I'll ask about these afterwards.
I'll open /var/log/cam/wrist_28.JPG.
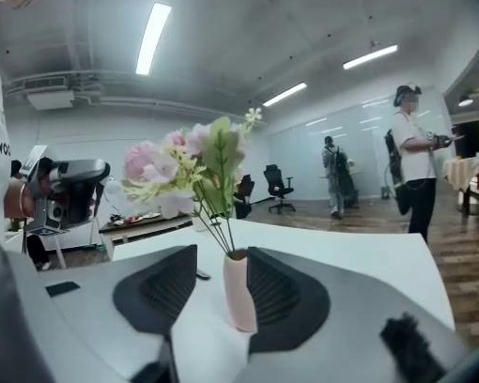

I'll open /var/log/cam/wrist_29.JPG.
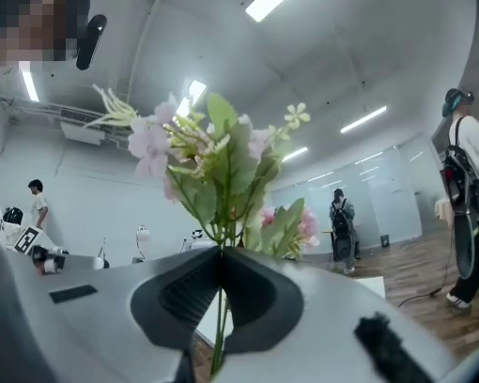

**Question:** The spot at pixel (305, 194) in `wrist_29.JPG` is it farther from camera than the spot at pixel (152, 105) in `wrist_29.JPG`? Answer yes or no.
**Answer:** yes

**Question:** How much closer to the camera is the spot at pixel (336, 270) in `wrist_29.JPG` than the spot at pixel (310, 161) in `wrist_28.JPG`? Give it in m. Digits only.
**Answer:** 1.58

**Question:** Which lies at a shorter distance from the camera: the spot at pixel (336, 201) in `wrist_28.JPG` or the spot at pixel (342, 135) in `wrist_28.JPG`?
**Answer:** spot at pixel (336, 201) in `wrist_28.JPG`

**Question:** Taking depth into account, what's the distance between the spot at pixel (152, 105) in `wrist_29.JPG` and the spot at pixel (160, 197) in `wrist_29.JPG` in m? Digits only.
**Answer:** 2.19

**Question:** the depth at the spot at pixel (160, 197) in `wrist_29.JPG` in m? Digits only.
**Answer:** 3.22

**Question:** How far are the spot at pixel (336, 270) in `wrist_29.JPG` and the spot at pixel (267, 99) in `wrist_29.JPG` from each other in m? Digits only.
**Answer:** 3.86

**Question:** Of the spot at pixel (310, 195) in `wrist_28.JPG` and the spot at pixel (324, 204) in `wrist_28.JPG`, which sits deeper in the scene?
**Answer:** spot at pixel (310, 195) in `wrist_28.JPG`

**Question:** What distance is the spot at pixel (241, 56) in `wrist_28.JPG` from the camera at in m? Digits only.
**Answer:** 2.41

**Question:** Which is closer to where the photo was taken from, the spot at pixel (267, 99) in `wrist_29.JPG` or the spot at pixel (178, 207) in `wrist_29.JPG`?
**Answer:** spot at pixel (267, 99) in `wrist_29.JPG`

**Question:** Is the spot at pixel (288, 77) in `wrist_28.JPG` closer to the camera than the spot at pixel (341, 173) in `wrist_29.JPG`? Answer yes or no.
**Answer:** yes

